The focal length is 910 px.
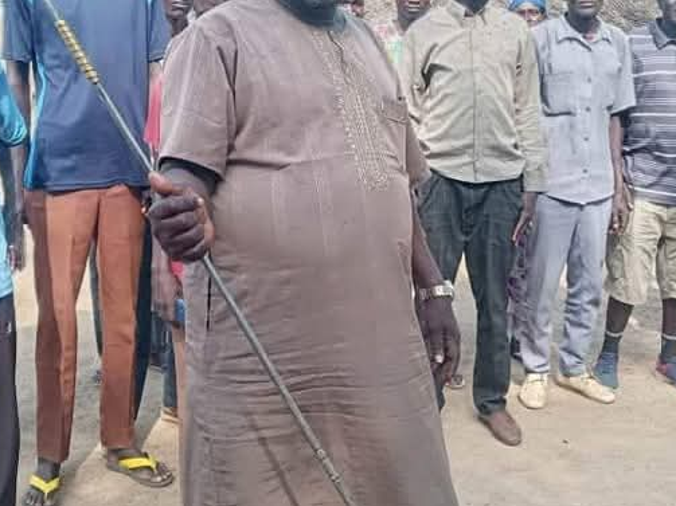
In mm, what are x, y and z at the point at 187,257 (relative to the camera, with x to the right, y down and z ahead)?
(-304, 7, 1826)

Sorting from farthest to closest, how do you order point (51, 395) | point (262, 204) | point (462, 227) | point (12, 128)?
1. point (462, 227)
2. point (51, 395)
3. point (12, 128)
4. point (262, 204)

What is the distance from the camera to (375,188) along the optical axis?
7.08ft

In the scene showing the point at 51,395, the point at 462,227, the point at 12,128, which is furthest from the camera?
the point at 462,227

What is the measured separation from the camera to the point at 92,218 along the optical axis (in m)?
3.50

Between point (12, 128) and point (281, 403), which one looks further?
point (12, 128)

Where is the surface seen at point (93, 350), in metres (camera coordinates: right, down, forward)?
(-1.52, 0.61, 5.65)

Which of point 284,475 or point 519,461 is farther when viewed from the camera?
point 519,461

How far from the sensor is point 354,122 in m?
2.16

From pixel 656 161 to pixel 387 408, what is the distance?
126 inches

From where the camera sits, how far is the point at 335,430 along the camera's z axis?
2.17 meters

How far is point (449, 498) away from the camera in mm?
2275

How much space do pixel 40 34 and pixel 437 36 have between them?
173 cm

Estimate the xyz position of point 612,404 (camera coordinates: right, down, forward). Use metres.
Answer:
(1.41, 0.77, 4.81)

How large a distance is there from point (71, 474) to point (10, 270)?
1.29 metres

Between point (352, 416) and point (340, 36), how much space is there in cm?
94

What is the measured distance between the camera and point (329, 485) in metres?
2.20

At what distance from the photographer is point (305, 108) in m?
2.09

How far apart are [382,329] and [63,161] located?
1.78 m

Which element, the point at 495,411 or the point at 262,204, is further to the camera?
the point at 495,411

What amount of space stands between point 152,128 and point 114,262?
1.84 ft

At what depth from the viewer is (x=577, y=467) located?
405 cm

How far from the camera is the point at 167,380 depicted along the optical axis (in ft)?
14.7
